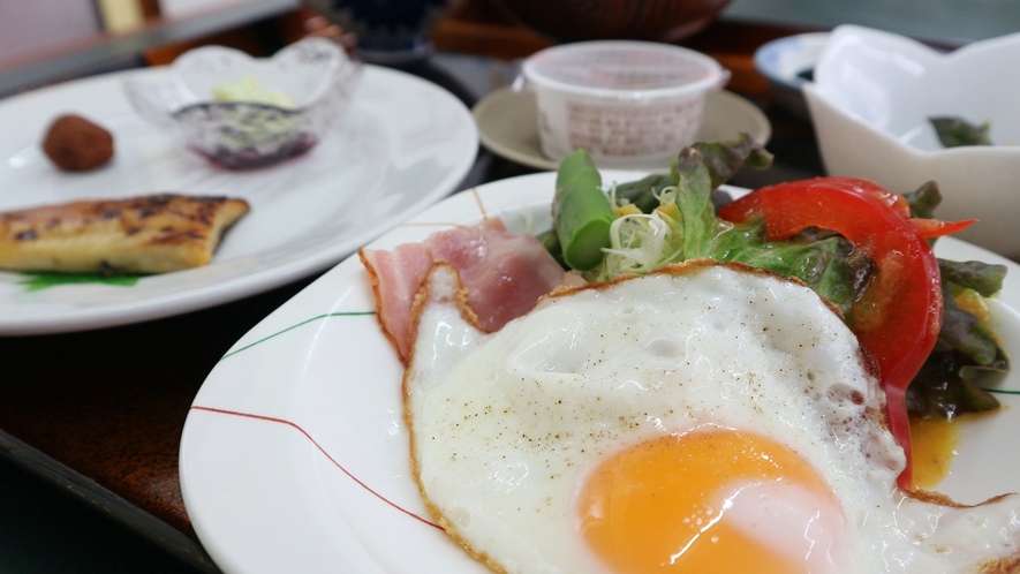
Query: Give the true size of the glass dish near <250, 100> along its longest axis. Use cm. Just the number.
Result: 9.0
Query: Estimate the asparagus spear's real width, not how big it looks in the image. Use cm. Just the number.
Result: 1.6
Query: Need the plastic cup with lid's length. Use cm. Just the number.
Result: 7.2
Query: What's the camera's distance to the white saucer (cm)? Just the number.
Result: 36.8
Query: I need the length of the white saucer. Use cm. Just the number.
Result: 12.2
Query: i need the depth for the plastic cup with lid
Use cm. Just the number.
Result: 31.1
